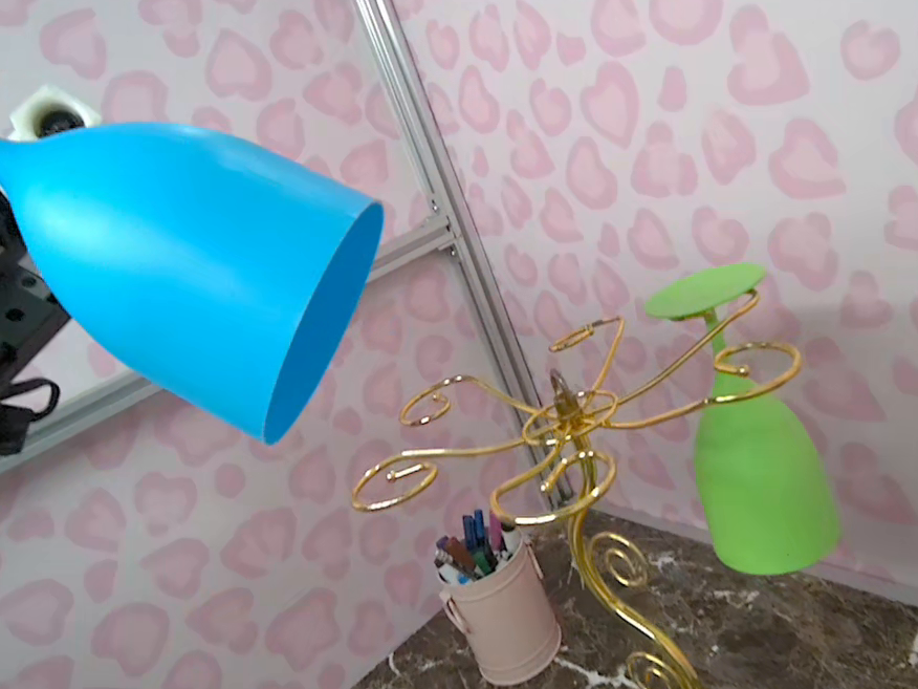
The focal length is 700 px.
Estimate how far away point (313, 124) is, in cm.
83.8
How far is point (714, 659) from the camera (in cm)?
63.2
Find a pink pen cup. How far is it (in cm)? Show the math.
Position in the image: (501, 610)
Edge pixels: (487, 576), (536, 674)
Size in pixels = √((536 − 487)² + (674 − 576)²) = 110 px
Physical size ≈ 11.1 cm
Distance = focal length × physical size ÷ size in pixels = 700 × 11.1 ÷ 110 = 70.6 cm
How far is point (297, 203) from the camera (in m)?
0.207
